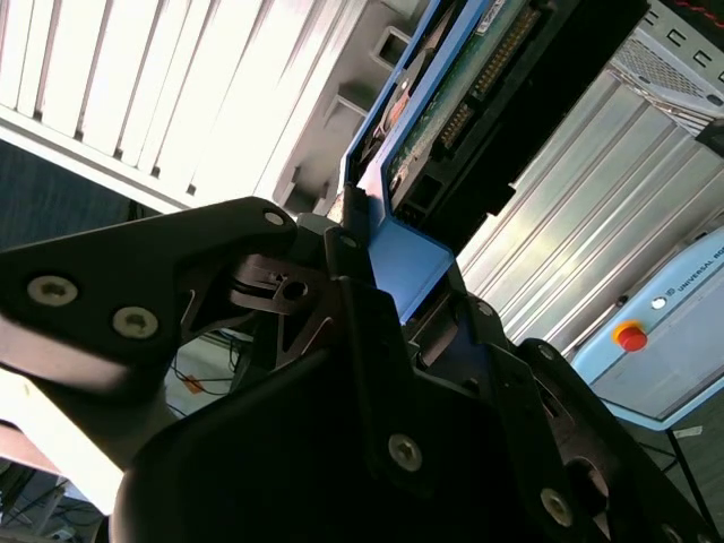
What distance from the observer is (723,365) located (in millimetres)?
579

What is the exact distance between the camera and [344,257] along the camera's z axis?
108 mm

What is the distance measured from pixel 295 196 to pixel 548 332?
0.368m

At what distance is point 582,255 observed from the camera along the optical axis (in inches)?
20.57

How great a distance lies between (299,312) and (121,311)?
4.7cm

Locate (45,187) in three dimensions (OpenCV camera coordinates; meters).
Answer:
(-0.962, -0.249, 1.353)

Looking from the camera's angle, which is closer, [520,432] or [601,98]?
[520,432]

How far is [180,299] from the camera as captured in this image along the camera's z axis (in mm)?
90

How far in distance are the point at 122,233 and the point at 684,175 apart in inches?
21.90

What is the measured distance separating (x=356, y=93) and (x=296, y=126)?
0.068 m

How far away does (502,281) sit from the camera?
21.35 inches

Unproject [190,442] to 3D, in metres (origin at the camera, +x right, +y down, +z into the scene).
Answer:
(-0.023, 0.023, 0.059)

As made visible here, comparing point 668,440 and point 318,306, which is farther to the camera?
point 668,440

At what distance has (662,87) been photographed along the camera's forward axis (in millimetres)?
339

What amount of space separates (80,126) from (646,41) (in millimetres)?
487

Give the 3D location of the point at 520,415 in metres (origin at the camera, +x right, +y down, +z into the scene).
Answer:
(0.031, 0.029, 0.087)

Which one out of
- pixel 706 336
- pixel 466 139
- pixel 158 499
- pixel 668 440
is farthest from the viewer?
pixel 668 440

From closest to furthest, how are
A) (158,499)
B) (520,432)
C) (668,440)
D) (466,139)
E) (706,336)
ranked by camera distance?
(158,499)
(520,432)
(466,139)
(706,336)
(668,440)

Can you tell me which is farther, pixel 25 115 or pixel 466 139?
pixel 25 115

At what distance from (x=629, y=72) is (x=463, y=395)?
0.380 metres

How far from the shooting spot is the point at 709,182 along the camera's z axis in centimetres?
47.3

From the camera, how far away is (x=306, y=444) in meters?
0.066

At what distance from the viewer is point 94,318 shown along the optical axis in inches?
2.59
